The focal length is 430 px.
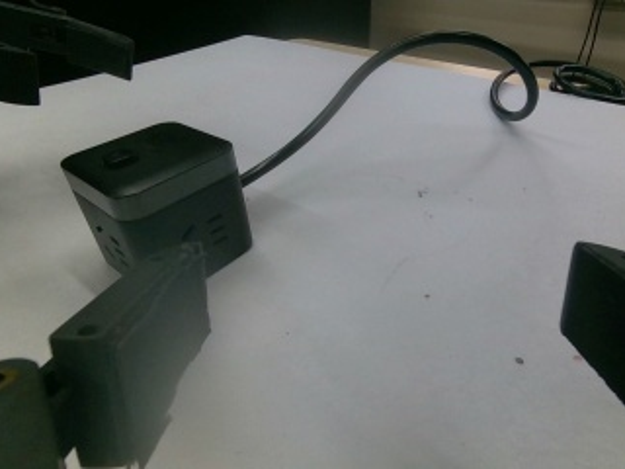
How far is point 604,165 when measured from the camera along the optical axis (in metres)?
0.259

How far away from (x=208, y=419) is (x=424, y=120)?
0.278 m

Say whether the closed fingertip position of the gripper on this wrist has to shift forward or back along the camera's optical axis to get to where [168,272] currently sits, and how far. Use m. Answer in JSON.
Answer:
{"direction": "back", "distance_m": 0.030}

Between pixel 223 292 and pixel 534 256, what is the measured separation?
0.150 m

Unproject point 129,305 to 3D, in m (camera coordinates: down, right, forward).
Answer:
(0.012, -0.029, 0.071)

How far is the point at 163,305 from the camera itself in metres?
0.076

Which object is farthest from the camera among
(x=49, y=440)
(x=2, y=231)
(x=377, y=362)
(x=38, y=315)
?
(x=2, y=231)

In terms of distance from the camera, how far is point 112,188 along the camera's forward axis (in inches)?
6.70

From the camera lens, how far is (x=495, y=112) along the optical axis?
1.120 feet

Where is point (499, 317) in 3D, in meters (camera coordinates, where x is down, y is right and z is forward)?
(0.035, 0.078, 0.171)

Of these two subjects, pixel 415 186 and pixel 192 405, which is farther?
pixel 415 186

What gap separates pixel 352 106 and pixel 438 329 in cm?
25.7

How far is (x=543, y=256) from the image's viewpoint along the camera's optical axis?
0.197 m

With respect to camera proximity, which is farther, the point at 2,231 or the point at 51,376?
the point at 2,231

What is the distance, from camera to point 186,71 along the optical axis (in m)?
0.509

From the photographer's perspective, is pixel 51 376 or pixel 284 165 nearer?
pixel 51 376

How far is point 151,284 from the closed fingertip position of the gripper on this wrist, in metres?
0.057

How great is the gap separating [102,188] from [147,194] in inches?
0.69

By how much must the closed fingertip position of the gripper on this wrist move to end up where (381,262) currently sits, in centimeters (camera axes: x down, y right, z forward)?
(0.7, 1.6, 9.6)

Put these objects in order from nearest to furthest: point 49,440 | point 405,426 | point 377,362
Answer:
point 49,440
point 405,426
point 377,362

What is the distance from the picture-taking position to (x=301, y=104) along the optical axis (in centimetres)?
39.4

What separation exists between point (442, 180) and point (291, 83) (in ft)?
0.794

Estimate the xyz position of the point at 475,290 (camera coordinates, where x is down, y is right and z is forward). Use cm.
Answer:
(2.5, 7.3, 18.6)

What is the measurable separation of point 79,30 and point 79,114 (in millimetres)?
192

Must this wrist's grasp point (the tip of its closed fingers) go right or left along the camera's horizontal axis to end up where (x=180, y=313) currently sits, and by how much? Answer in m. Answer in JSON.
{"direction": "left", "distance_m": 0.043}

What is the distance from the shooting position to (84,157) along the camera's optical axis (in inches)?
7.68

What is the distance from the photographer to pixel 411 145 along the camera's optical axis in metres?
0.306
